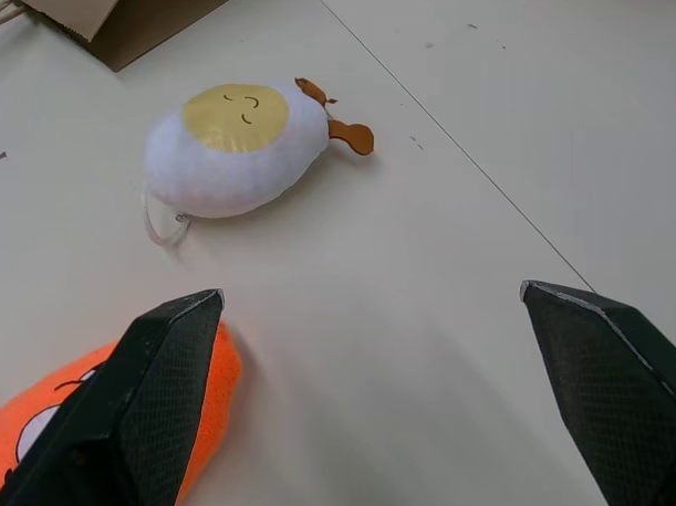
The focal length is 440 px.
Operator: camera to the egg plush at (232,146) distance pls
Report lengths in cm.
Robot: 19.3 cm.
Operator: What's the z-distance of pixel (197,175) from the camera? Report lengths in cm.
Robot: 19.1 cm.
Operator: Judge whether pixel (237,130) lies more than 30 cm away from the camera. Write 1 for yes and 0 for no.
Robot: 0
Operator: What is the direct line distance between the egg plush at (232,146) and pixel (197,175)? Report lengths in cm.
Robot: 2.0 cm.
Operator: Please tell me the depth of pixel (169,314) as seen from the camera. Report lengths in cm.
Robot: 7.8 cm.
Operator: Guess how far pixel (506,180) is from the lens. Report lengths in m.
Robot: 0.264 m.
